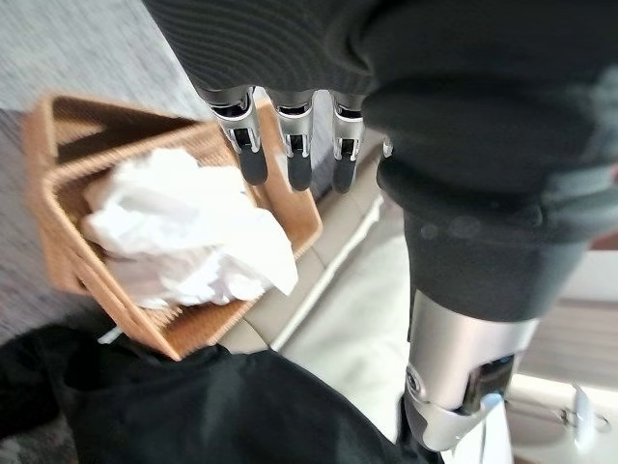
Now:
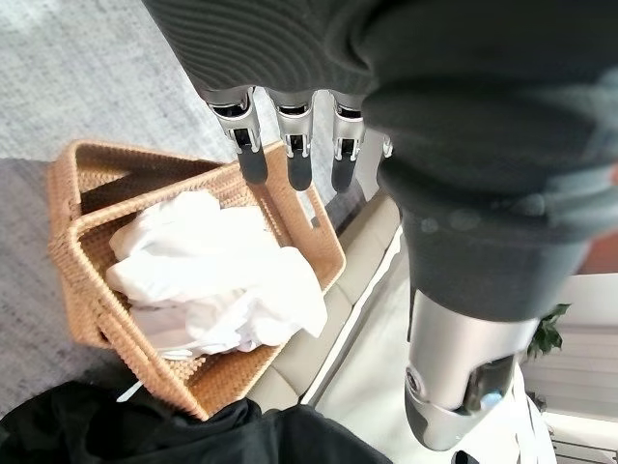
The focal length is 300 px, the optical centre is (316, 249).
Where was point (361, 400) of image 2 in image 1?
[323, 351]
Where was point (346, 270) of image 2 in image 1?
[321, 234]
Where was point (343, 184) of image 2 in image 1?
on the gripper
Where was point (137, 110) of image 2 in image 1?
[114, 61]
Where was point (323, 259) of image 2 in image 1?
[299, 223]
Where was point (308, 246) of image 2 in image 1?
[285, 210]
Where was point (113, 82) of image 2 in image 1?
[89, 30]
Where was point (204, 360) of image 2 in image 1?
[181, 311]
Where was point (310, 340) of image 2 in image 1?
[280, 297]
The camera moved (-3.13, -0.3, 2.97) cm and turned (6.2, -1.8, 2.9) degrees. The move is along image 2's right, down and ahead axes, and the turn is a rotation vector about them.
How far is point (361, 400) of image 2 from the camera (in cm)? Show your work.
Same point in image 1: (323, 351)
Lens distortion: small
With the camera's turn undone = (323, 351) rotated by (-6.2, 1.8, -2.9) degrees = (339, 388)
Shift in x = 339 - 361 = -22 px
Pixels from centre = 339 - 316 = 23 px
Depth = (focal length * move right - pixels from centre * move ahead) / shift = (300 * (-3.13) - 23 * 2.97) / (-22) = (-939 - 68.31) / (-22) = -1007.31 / (-22) = 45.8 cm
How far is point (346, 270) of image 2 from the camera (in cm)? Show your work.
Same point in image 1: (321, 234)
Lens distortion: small
With the camera's turn undone = (321, 234) rotated by (-6.2, 1.8, -2.9) degrees = (331, 266)
Shift in x = 331 - 346 = -15 px
Pixels from centre = 331 - 316 = 15 px
Depth = (focal length * move right - pixels from centre * move ahead) / shift = (300 * (-3.13) - 15 * 2.97) / (-15) = (-939 - 44.55) / (-15) = -983.55 / (-15) = 65.6 cm
